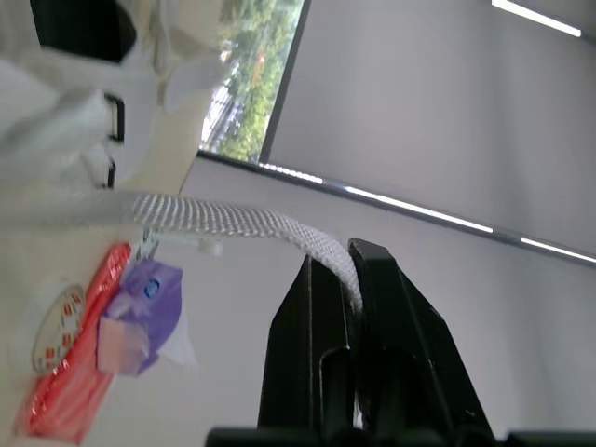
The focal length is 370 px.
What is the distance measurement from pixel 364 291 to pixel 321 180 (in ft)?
3.28

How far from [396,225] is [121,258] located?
2.598 ft

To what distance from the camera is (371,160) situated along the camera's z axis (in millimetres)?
1111

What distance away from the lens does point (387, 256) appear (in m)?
0.08

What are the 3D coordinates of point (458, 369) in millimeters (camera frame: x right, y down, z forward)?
(27, 25, 62)

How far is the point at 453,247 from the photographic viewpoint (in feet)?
3.49

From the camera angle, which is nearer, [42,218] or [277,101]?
[42,218]

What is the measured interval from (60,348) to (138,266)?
143 mm

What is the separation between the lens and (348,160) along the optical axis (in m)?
1.10

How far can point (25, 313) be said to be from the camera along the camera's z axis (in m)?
0.28

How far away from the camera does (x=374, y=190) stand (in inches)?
42.59

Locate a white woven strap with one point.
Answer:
[234,223]

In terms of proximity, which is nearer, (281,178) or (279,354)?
(279,354)

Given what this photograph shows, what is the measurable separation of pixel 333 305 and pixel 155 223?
0.04 m

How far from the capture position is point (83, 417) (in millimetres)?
399

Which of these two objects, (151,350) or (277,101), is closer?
(151,350)

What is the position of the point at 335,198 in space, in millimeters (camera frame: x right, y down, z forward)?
(103, -77, 1060)

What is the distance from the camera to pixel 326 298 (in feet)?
0.22
